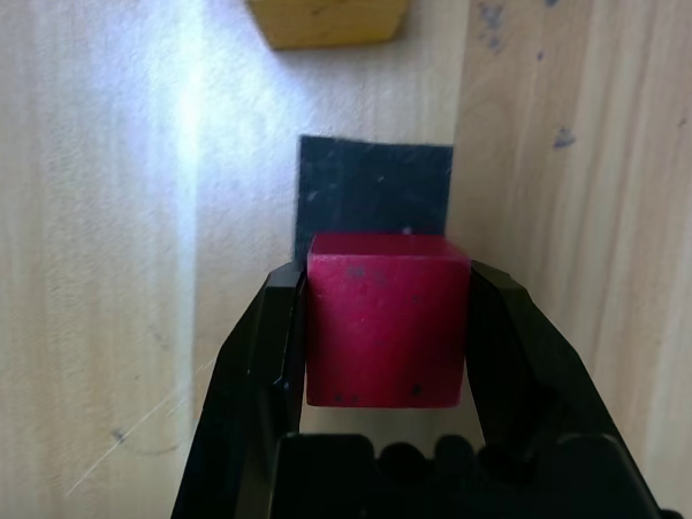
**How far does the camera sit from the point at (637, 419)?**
16.0 centimetres

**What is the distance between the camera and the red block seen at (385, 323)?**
11.2 centimetres

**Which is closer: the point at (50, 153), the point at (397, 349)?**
the point at (397, 349)

